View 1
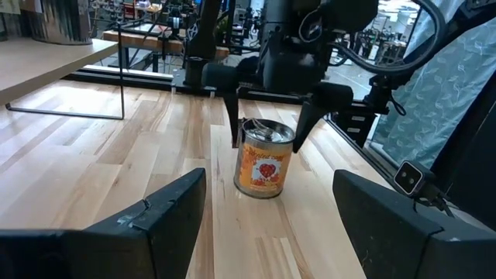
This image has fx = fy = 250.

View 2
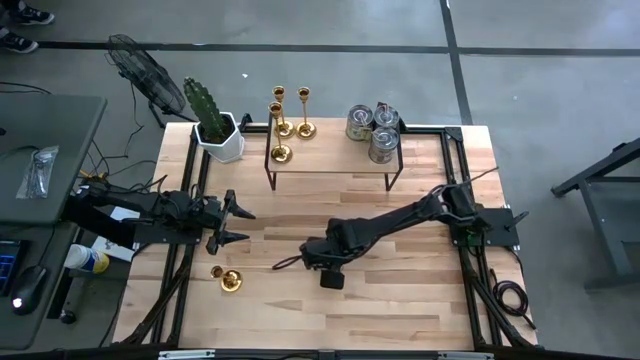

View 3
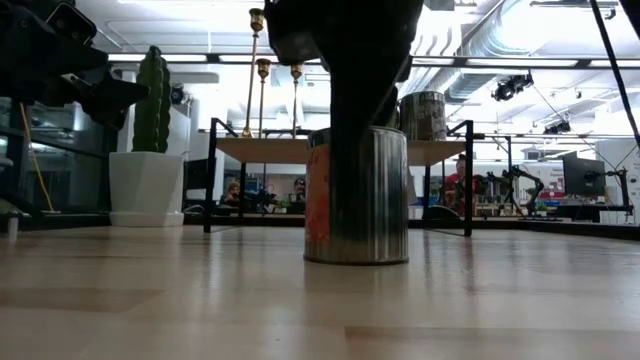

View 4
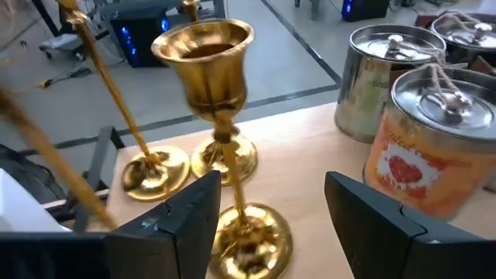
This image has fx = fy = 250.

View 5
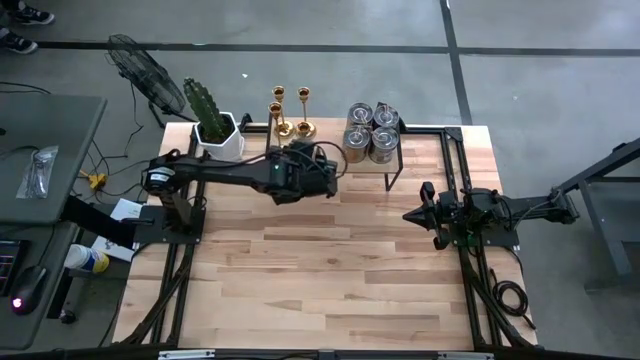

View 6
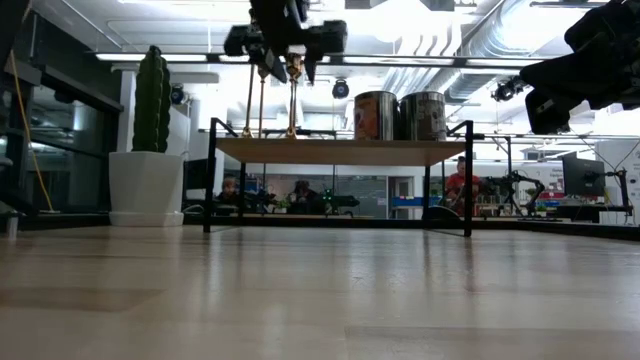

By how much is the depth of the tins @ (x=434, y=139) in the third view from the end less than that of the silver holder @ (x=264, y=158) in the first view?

18.5 centimetres.

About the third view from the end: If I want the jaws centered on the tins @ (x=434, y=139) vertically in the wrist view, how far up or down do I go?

0.6 centimetres up.

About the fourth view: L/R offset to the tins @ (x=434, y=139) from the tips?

10.0 centimetres right.

